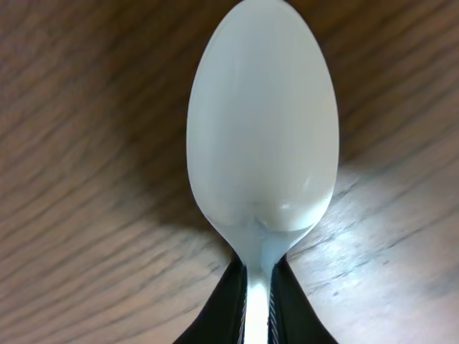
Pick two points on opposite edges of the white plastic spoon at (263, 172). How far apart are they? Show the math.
True size ~ 3.6 cm
Endpoints: (188, 172), (336, 172)
Size in the image = 336 - 188 = 148 px
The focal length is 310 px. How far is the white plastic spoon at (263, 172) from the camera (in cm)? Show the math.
Distance = focal length * true size / size in the image = 310 * 3.6 / 148 = 7.5 cm
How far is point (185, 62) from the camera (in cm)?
6.9
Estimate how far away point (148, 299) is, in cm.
10.3
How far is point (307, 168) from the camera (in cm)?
7.5
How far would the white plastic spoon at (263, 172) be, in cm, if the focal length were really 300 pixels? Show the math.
Distance = focal length * true size / size in the image = 300 * 3.6 / 148 = 7.3 cm
